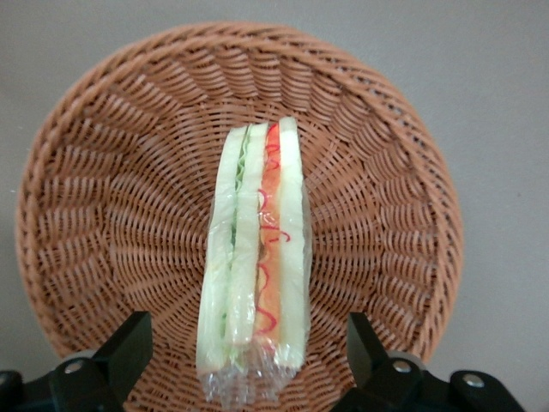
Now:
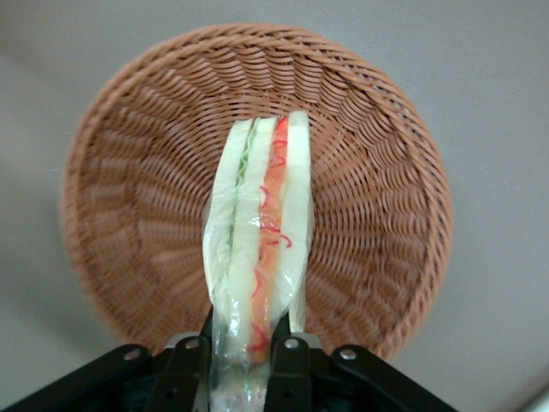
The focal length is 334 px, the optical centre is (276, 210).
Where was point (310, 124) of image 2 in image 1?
[300, 134]
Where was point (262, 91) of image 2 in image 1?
[245, 99]
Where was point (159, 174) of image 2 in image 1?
[132, 194]
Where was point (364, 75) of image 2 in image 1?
[360, 79]
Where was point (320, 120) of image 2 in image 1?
[310, 130]
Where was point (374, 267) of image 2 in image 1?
[374, 290]
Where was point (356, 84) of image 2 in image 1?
[350, 88]
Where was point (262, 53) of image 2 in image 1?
[245, 56]
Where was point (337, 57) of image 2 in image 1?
[329, 59]
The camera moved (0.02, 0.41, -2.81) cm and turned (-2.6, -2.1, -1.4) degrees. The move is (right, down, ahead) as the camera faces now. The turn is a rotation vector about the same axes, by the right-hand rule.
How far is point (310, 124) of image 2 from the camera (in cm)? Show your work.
Same point in image 1: (300, 134)
Lens distortion: small
With the camera's turn undone = (300, 134) rotated by (2.6, 2.1, 1.4) degrees = (315, 118)
Parallax in y = 118 - 124 = -6 px, too small to triangulate
Depth by eye ≈ 26.2 cm
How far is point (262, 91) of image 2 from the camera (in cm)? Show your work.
Same point in image 1: (245, 99)
Lens distortion: small
With the camera's turn undone = (245, 99) rotated by (2.6, 2.1, 1.4) degrees = (260, 82)
Parallax in y = 82 - 91 = -9 px, too small to triangulate
Depth by eye ≈ 26.3 cm
